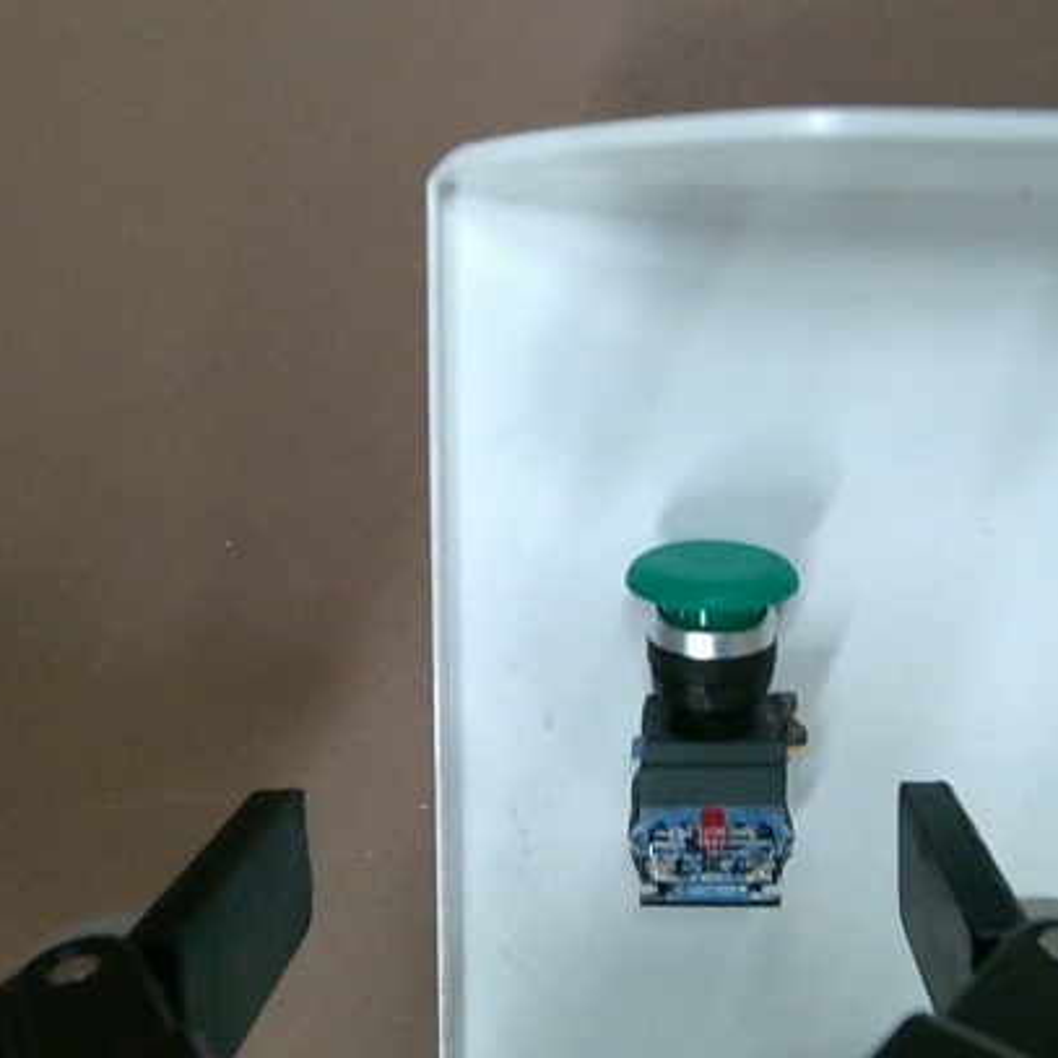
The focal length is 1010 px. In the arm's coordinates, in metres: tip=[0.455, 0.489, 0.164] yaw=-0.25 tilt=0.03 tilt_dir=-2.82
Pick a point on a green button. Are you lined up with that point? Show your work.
Green button: pixel (713, 721)
Spot straight below the gripper: (629, 637)
Gap right in the picture ≈ 0.020 m
Gap up in the picture ≈ -0.009 m
Picture right, in the arm's axes = (cos(yaw), sin(yaw)) = (cos(-0.25), sin(-0.25)) = (0.969, -0.247)
Picture up, in the arm's axes = (-sin(yaw), cos(yaw)) = (0.247, 0.969)
Move = gap right × picture right + gap up × picture up = 0.020 × (0.969, -0.247) + (-0.009) × (0.247, 0.969) = (0.017, -0.014) m
New position = tip + move = (0.455, 0.489) + (0.017, -0.014) = (0.472, 0.475) m
Distance to move = √(0.017² + (-0.014)²) = 0.022 m
Lined up (within 0.02 m)? 0.022 ≥ 0.02, so no
